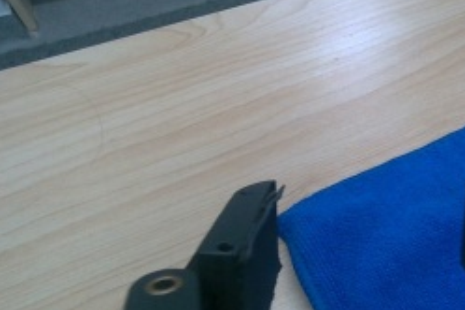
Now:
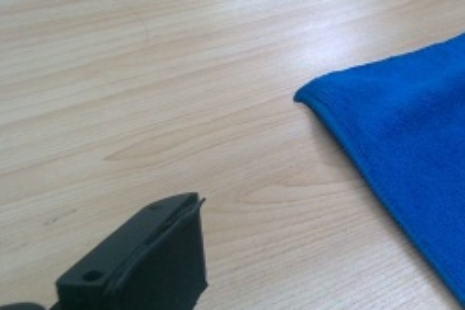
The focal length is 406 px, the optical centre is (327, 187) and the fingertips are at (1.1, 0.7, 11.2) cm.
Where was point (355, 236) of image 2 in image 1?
out of view
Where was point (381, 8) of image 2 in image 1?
[389, 78]
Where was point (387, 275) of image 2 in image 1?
out of view
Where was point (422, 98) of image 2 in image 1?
[429, 233]
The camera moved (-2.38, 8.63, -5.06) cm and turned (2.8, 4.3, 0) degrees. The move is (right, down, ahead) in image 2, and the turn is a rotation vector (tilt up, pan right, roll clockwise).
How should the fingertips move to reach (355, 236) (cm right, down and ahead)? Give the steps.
Match in image 1: out of view, so can't triangulate
Depth ≈ 20.0 cm
Right of the camera = (x - centre x) · depth / focal length = (355 - 327) · 20.0 / 406 = 1.4 cm
Down from the camera = (y - centre y) · depth / focal length = (236 - 187) · 20.0 / 406 = 2.4 cm
Offset = (right, down, depth) - fingertips = (1.4, 2.4, 20.0) - (1.1, 0.7, 11.2) = (0.3, 1.7, 8.8) cm
Between the fingers? no
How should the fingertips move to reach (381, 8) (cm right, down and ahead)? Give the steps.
Match in image 1: (389, 78)
Lens distortion: small
Without the rotation = (389, 78) rotated by (-2.8, -4.3, 0) degrees = (358, 100)
Parallax in y = 100 - 8 = 92 px
Pixels from centre = 100 - 187 = -87 px
Depth = (focal length · move down - pixels from centre · move ahead) / parallax = (406 · 8.63 - (-87) · (-5.06)) / 92 = (3503.78 - 440.22) / 92 = 3063.56 / 92 = 33.3 cm
Right of the camera = (x - centre x) · depth / focal length = (381 - 327) · 33.3 / 406 = 4.4 cm
Down from the camera = (y - centre y) · depth / focal length = (8 - 187) · 33.3 / 406 = -14.7 cm
Offset = (right, down, depth) - fingertips = (4.4, -14.7, 33.3) - (1.1, 0.7, 11.2) = (3.3, -15.4, 22.1) cm
Between the fingers? no
